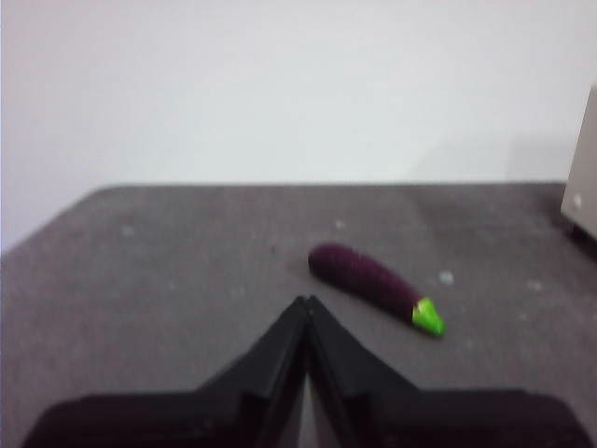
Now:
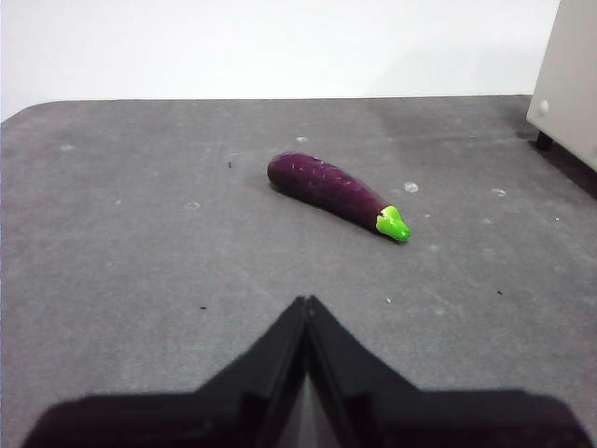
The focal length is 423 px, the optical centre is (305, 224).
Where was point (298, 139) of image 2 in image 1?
[337, 225]
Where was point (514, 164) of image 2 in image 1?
[550, 256]
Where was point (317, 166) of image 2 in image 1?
[355, 258]
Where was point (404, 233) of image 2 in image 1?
[439, 328]
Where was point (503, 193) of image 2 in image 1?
[539, 287]
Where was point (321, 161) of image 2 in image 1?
[359, 254]
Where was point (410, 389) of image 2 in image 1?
on the gripper
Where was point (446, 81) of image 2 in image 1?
[480, 169]
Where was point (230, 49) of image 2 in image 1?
[277, 141]
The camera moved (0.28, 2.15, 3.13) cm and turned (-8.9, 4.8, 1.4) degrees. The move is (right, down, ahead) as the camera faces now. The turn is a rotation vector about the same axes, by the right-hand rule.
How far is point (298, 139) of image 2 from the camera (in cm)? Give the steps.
Match in image 1: (337, 225)
Lens distortion: small
Without the rotation = (337, 225) rotated by (8.9, -4.8, -1.4) degrees = (301, 158)
Parallax in y = 158 - 139 = 19 px
Pixels from centre = 158 - 224 = -66 px
Depth = (focal length * move down - pixels from centre * move ahead) / parallax = (423 * 2.15 - (-66) * 3.13) / 19 = (909.45 - (-206.58)) / 19 = 1116.03 / 19 = 58.7 cm
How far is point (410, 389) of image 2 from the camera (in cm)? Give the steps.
Match in image 1: it moves with the camera, so can't triangulate
Depth by eye ~ 7.9 cm
